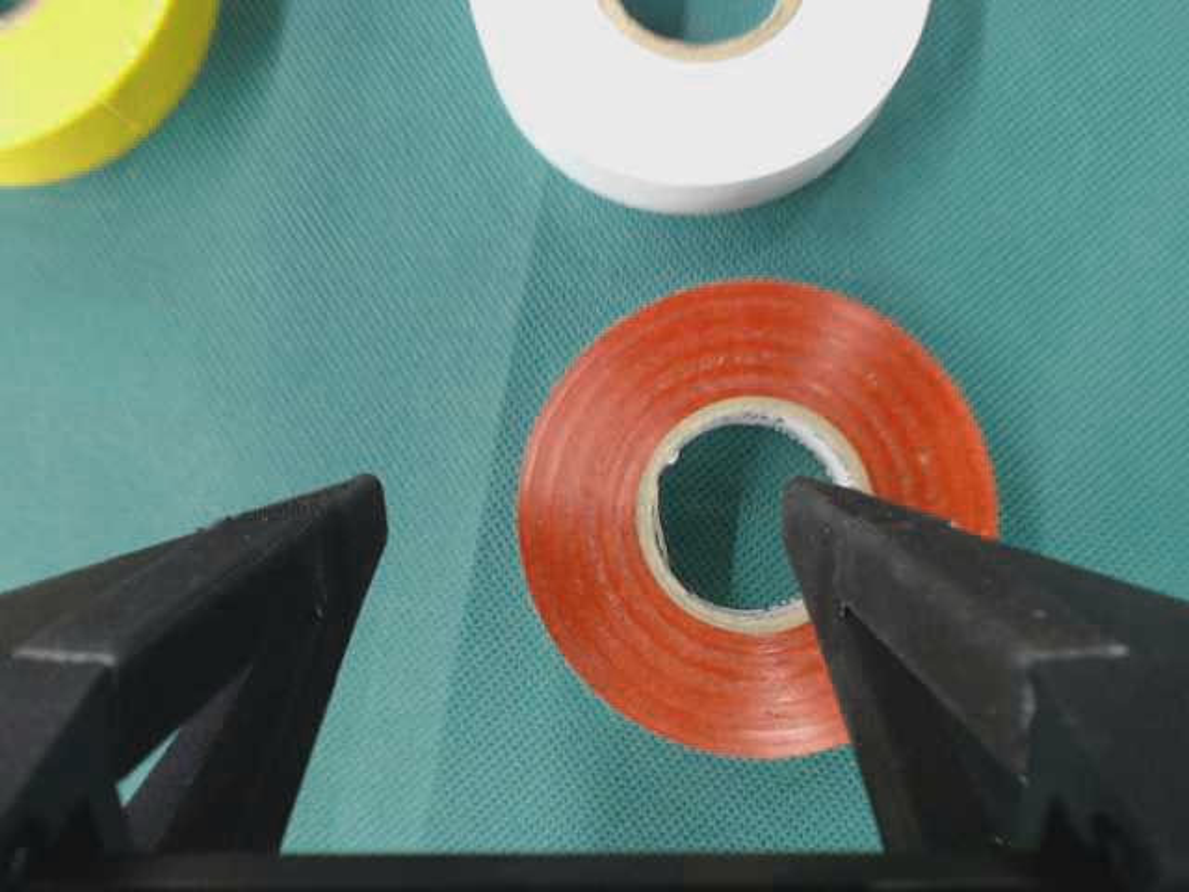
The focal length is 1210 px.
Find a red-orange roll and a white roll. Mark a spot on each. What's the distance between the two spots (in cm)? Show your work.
Red-orange roll: pixel (745, 354), depth ≈ 19.0 cm
White roll: pixel (706, 112), depth ≈ 19.1 cm
Offset in the image plane ≈ 3.9 cm
Depth offset = 19.1 − 19.0 = 0.1 cm
Distance = √(offset in the image plane² + depth offset²) = √(3.9² + 0.1²) = 3.9 cm
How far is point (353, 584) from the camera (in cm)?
14.4
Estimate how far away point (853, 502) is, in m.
0.13
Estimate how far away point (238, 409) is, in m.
0.21
